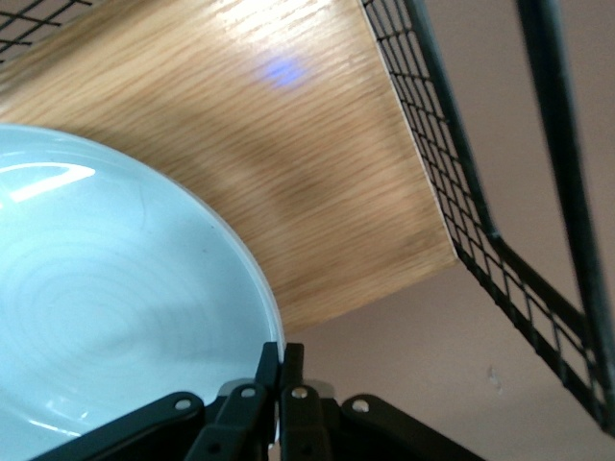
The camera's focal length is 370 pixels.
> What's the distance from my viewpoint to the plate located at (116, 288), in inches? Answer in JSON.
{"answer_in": 6.5}
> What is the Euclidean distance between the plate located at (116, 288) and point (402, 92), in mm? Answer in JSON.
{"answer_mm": 242}
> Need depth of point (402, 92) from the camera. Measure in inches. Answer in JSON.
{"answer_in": 11.4}
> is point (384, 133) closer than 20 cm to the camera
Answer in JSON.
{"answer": true}
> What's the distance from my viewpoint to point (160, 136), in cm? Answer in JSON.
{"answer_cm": 14.2}
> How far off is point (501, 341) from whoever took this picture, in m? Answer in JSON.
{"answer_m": 0.393}
